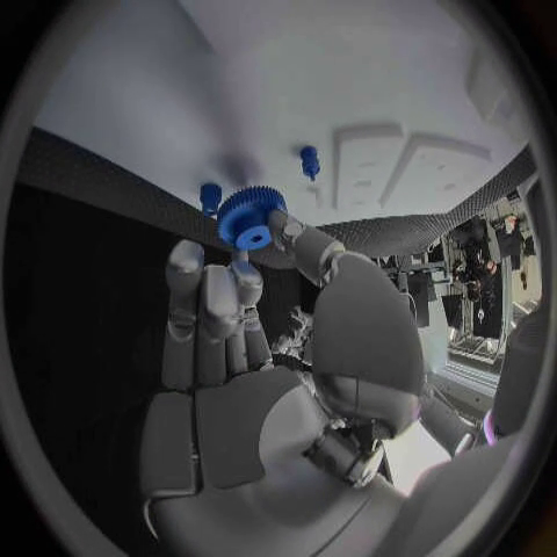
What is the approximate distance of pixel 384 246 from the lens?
16.03 inches

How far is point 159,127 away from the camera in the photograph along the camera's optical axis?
6.7cm

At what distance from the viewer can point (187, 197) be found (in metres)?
0.149

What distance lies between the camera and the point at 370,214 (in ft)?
0.679

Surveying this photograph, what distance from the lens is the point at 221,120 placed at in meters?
0.077

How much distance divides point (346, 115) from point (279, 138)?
0.159ft

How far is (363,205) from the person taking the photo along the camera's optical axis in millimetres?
183

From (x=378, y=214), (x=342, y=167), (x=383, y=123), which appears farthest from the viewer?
(x=378, y=214)

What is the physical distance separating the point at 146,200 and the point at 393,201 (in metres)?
0.307

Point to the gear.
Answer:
[250, 216]

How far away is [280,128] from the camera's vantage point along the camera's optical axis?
0.288 feet

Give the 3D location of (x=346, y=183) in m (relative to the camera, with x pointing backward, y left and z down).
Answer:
(-0.134, -0.071, -0.074)

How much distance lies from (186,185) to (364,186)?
0.585 ft

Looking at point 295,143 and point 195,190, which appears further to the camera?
point 195,190

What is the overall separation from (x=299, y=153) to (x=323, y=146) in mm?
19

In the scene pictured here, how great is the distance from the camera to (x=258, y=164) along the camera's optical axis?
0.393 ft

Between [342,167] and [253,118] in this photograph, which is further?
[342,167]

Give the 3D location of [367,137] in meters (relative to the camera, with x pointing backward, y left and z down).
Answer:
(-0.081, -0.065, -0.078)
